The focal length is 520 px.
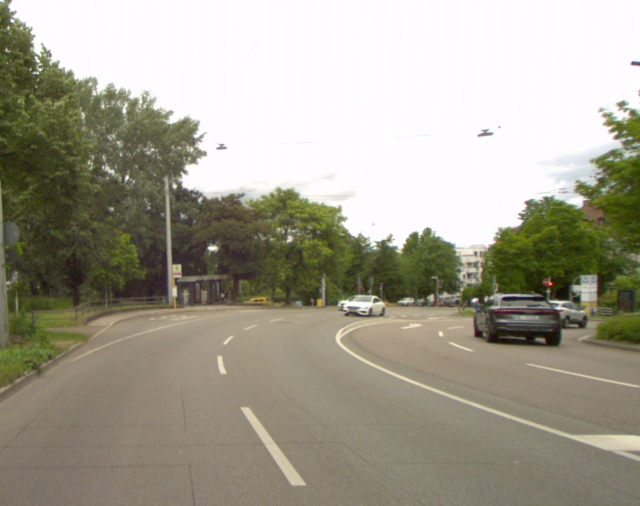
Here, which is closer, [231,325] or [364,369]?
[364,369]

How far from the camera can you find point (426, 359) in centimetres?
1442

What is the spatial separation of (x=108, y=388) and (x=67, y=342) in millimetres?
7781

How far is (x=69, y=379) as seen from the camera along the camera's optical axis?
933cm

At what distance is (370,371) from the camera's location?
11997 mm

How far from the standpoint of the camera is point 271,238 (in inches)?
2025

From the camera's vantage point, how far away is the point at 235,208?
5152 cm

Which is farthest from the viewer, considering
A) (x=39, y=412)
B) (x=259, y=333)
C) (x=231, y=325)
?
(x=231, y=325)

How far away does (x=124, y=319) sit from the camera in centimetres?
2646

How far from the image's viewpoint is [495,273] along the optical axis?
79.2m

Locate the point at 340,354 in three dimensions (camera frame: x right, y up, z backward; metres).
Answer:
(0.45, -2.91, -15.45)

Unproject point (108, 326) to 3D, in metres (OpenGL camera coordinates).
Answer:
(-9.89, -3.40, -22.65)

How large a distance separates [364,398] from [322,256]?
4125cm

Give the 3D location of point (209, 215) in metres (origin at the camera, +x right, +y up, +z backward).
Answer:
(-10.85, 3.75, -49.92)

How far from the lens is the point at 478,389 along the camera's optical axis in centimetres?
1010

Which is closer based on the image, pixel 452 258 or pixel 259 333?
pixel 259 333

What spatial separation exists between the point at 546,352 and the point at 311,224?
114 ft

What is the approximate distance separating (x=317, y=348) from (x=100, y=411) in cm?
1012

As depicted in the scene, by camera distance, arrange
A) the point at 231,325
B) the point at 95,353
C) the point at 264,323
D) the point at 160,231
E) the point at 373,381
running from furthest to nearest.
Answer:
the point at 160,231
the point at 264,323
the point at 231,325
the point at 95,353
the point at 373,381

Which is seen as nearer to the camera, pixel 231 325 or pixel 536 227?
pixel 231 325

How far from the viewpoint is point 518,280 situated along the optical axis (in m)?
67.3

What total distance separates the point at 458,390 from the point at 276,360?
4.90 meters

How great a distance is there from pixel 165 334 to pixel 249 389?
11.9m
